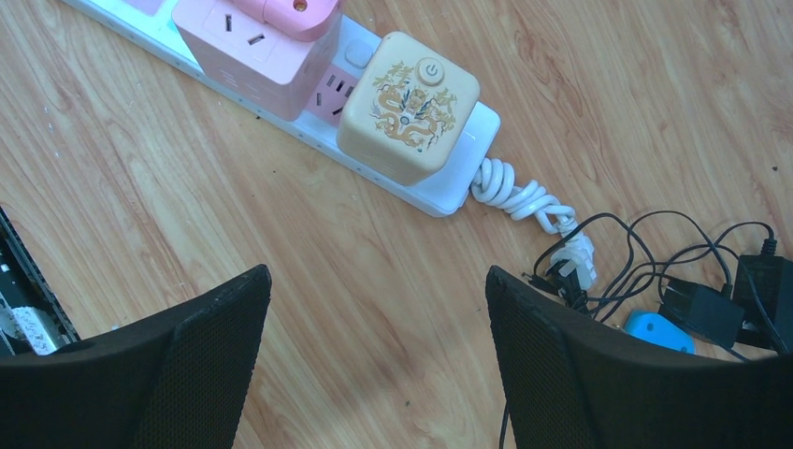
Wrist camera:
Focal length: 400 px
Q1. If the cream cube plug were pushed straight toward the pink adapter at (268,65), which way would it move from the camera's view, right or left?
[a] left [b] right
A1. a

Q2. If the cream cube plug tows the pink adapter behind it, which way is the pair heading in the image, left or right?
[a] left [b] right
A2. b

Q3. If objects were handed over in order from the top of the image to the bottom, which of the pink adapter or the white power strip would be handed over last?
[a] the pink adapter [b] the white power strip
A3. b

